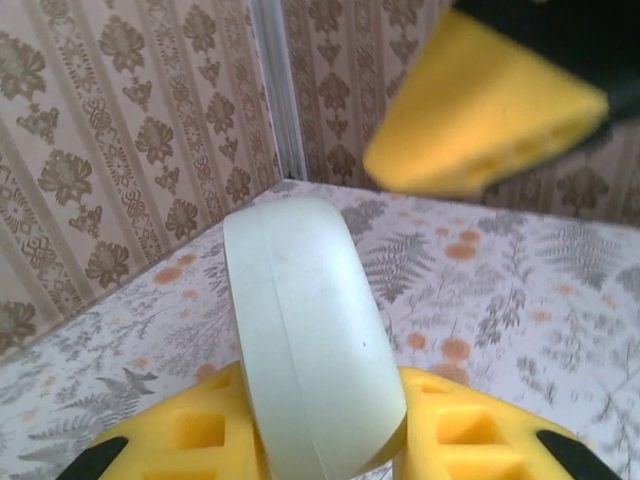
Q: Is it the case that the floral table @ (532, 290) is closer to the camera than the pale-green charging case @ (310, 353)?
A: No.
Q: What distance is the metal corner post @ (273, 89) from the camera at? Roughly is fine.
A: Roughly 801 mm.
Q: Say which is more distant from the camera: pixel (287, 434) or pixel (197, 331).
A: Pixel (197, 331).
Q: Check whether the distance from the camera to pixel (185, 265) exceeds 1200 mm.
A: No.
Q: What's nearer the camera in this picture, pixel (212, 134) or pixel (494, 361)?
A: Pixel (494, 361).
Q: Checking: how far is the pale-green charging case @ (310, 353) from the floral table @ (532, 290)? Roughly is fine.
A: Roughly 473 mm.
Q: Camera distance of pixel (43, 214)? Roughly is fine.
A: Roughly 516 mm.
